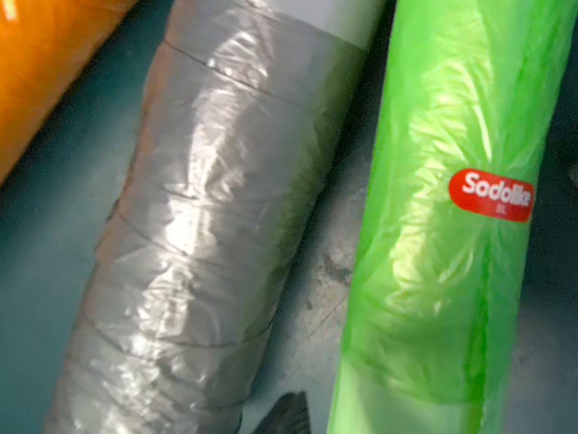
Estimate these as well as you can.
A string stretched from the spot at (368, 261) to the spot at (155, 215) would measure 2.0 inches.
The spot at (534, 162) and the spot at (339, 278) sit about 3.0 inches from each other.
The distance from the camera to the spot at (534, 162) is 4.0 inches.
